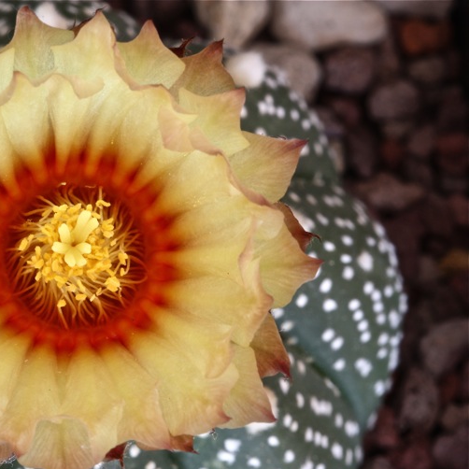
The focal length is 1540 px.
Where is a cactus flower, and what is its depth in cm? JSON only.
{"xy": [76, 251], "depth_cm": 14.6}
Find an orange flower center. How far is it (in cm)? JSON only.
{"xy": [76, 258], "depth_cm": 14.5}
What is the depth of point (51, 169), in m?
0.152
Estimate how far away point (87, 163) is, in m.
0.152
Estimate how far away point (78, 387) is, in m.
0.143
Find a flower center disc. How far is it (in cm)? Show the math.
Position in the image: (75, 257)
Edges: (69, 186), (80, 326)
Size in the image = √((80 − 69)² + (326 − 186)²) = 140 px
Actual size ≈ 1.4 cm
Depth = focal length × actual size ÷ size in the image = 1540 × 1.4 ÷ 140 = 15.4 cm
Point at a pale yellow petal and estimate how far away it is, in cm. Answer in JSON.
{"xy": [28, 401], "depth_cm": 14.2}
